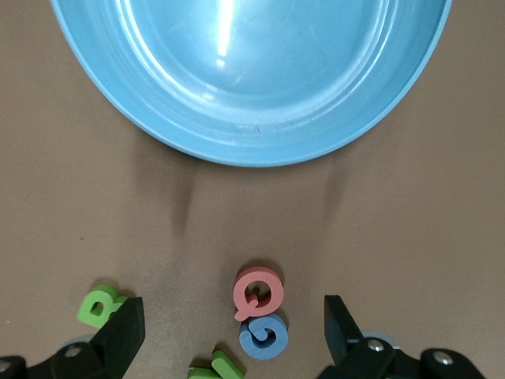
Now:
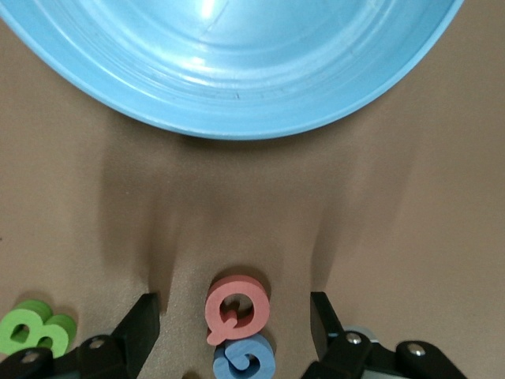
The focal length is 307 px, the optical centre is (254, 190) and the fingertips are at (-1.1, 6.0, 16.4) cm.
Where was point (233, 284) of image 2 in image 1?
[254, 273]
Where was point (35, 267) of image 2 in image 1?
[106, 260]
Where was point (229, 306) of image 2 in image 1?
[252, 291]
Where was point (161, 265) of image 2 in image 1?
[198, 259]
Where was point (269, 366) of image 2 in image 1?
[283, 338]
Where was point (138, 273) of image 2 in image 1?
[181, 265]
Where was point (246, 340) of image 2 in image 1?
[265, 317]
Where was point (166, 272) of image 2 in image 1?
[201, 264]
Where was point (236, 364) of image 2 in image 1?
[257, 336]
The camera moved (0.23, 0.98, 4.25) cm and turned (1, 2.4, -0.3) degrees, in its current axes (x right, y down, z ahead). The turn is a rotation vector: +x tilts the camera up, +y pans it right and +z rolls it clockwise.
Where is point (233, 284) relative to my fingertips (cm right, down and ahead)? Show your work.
Match in image 1: (254, 273)
Lens distortion: small
Without the rotation = (254, 273) rotated by (-1, -2.4, 0.3) degrees = (241, 279)
Shift in x = 241 - 233 = 8 px, too small to triangulate
Estimated depth ≈ 14.9 cm
Right of the camera = (x - centre x) · depth / focal length = (233 - 254) · 14.9 / 307 = -1.0 cm
Down from the camera = (y - centre y) · depth / focal length = (284 - 190) · 14.9 / 307 = 4.6 cm
Offset = (right, down, depth) - fingertips = (-1.0, 4.6, 14.9) - (-1.1, 6.0, 16.4) = (0.1, -1.4, -1.5) cm
Would closing now pinch that exact spot? maybe
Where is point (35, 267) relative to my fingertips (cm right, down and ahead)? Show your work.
Match in image 1: (106, 260)
Lens distortion: small
Without the rotation = (106, 260) rotated by (-1, -2.4, 0.3) degrees = (89, 266)
Shift in x = 89 - 35 = 54 px
Pixels from centre = 89 - 254 = -165 px
Depth = (focal length · move right - pixels from centre · move ahead) / shift = (307 · 0.23 - (-165) · 4.25) / 54 = (70.61 - (-701.25)) / 54 = 771.86 / 54 = 14.3 cm
Right of the camera = (x - centre x) · depth / focal length = (35 - 254) · 14.3 / 307 = -10.2 cm
Down from the camera = (y - centre y) · depth / focal length = (267 - 190) · 14.3 / 307 = 3.6 cm
Offset = (right, down, depth) - fingertips = (-10.2, 3.6, 14.3) - (-1.1, 6.0, 16.4) = (-9.1, -2.4, -2.1) cm
Would closing now pinch that exact spot? no
